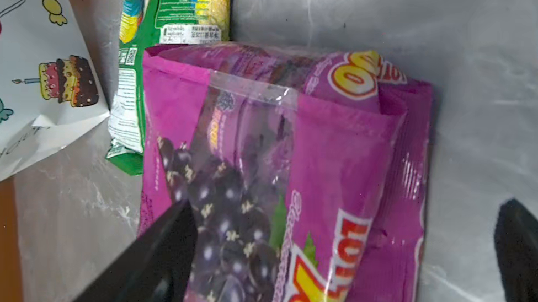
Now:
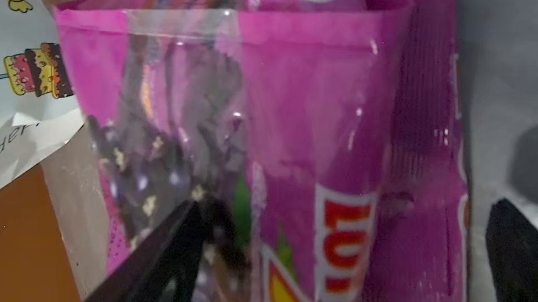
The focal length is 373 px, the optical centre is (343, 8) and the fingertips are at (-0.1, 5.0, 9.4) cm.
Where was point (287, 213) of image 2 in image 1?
[313, 225]
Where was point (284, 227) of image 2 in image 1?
[311, 233]
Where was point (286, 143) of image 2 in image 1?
[318, 182]
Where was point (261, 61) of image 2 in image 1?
[308, 127]
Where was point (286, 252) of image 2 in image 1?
[311, 249]
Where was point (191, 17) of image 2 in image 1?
[259, 86]
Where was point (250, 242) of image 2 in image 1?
[282, 243]
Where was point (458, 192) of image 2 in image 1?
[417, 235]
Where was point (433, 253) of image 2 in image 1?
[395, 276]
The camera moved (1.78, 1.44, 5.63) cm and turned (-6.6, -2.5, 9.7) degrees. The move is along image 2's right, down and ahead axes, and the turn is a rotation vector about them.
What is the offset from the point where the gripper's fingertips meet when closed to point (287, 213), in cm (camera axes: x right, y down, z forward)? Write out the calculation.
Match in image 1: (313, 225)
Lens distortion: small
With the camera's turn undone = (313, 225) rotated by (6.6, 2.5, -9.7) degrees = (362, 171)
Shift in x = 362 - 287 = 75 px
Pixels from centre = 362 - 343 = 19 px
Depth = (focal length · move right - pixels from centre · move ahead) / shift = (373 · 1.78 - 19 · 5.63) / 75 = (663.94 - 106.97) / 75 = 556.97 / 75 = 7.4 cm
Right of the camera ≈ -1.1 cm
Down from the camera ≈ 3.8 cm
Offset = (right, down, depth) - fingertips = (-1.1, 3.8, 7.4) - (-0.1, 5.0, 9.4) = (-1.0, -1.2, -2.0) cm
Between the fingers? no
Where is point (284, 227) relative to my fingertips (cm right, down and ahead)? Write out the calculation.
Match in image 1: (311, 233)
Lens distortion: small
With the camera's turn undone = (311, 233) rotated by (6.6, 2.5, -9.7) degrees = (361, 179)
Shift in x = 361 - 284 = 77 px
Pixels from centre = 361 - 343 = 18 px
Depth = (focal length · move right - pixels from centre · move ahead) / shift = (373 · 1.78 - 18 · 5.63) / 77 = (663.94 - 101.34) / 77 = 562.6 / 77 = 7.3 cm
Right of the camera ≈ -1.2 cm
Down from the camera ≈ 4.0 cm
Offset = (right, down, depth) - fingertips = (-1.2, 4.0, 7.3) - (-0.1, 5.0, 9.4) = (-1.1, -1.0, -2.1) cm
Between the fingers? no
